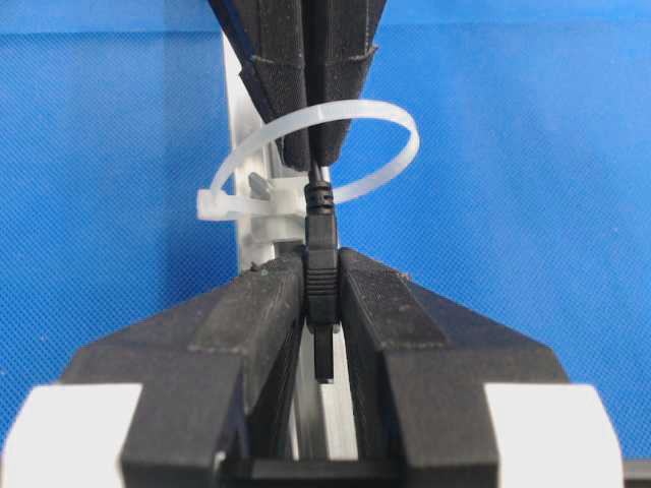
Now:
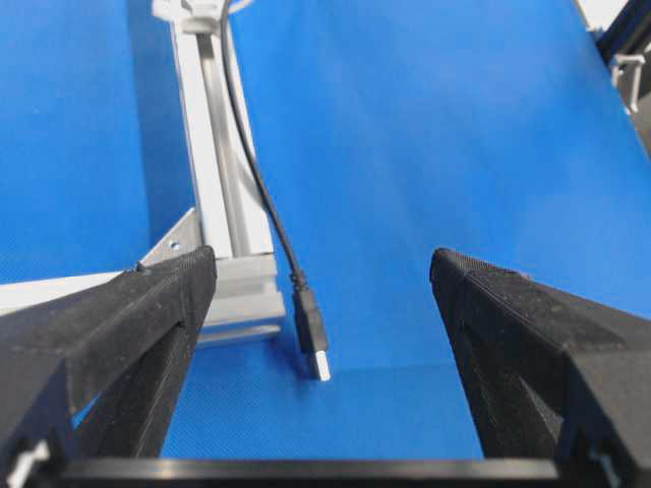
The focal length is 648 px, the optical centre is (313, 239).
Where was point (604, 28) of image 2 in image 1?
out of view
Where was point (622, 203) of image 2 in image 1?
out of view
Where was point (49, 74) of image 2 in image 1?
[40, 287]
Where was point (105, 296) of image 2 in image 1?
on the gripper
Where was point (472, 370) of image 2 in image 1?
on the gripper
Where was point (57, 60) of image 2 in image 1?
[56, 256]
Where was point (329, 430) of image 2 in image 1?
out of view
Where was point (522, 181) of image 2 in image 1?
out of view
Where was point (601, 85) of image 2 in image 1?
out of view
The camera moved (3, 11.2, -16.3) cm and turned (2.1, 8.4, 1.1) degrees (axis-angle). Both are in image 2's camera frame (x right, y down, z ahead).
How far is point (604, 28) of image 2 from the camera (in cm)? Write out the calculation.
In image 1: out of view, so can't triangulate
Estimated depth: about 44.1 cm
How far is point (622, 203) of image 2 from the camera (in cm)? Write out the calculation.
In image 1: out of view, so can't triangulate
Estimated depth: about 38.0 cm
